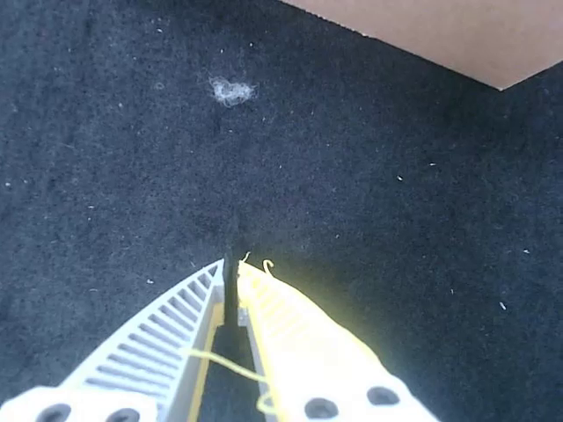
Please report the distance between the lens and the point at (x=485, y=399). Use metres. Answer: 0.129
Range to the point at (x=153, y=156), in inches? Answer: 5.0
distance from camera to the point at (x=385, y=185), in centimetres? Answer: 13.0
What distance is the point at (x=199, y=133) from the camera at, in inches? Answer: 5.1
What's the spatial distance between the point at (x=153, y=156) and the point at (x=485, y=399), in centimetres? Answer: 13.2
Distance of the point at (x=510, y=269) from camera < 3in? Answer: nope
